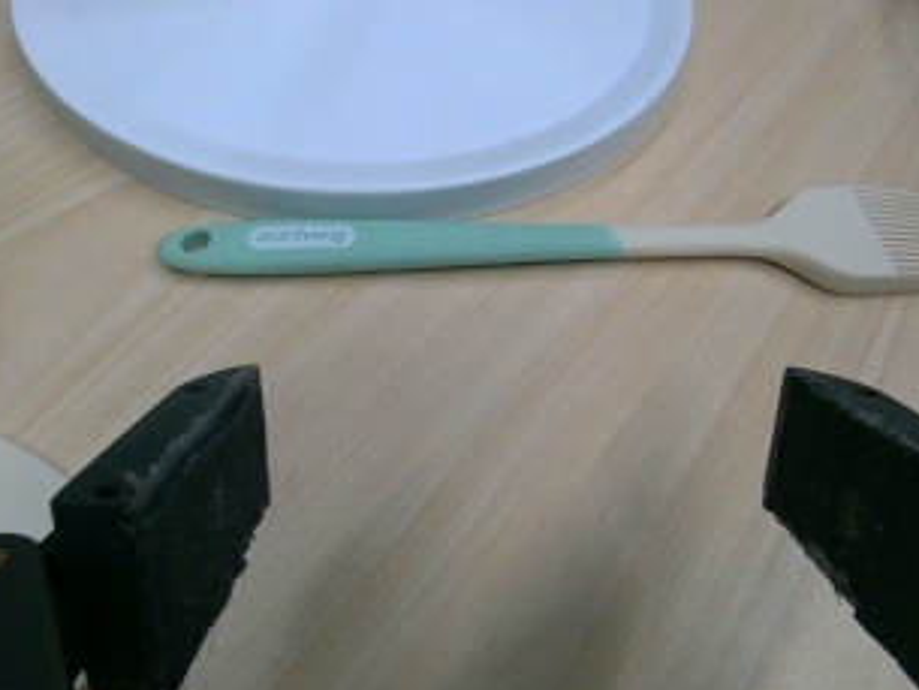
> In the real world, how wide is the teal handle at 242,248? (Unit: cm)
1.2
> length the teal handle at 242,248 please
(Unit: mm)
109
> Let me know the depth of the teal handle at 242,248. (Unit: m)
0.150
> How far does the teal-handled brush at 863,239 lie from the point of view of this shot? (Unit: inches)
6.4
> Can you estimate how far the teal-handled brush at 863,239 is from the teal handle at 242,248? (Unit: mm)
152
